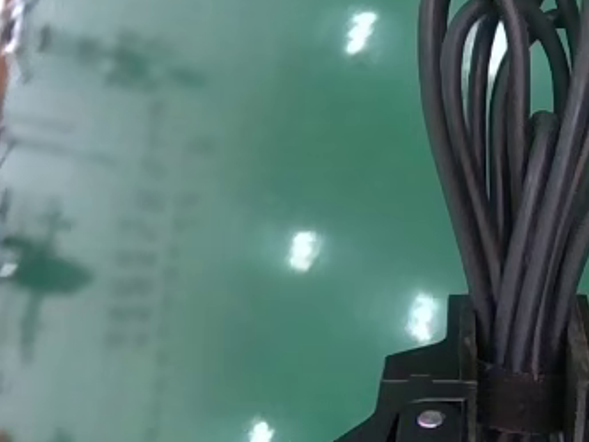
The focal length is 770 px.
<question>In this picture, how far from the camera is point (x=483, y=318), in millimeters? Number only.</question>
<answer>148</answer>
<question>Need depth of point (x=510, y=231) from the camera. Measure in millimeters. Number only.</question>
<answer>148</answer>
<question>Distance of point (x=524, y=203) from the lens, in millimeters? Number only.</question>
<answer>140</answer>
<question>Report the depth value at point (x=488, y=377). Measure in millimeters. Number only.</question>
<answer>142</answer>
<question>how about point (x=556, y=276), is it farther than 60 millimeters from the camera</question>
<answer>Yes</answer>
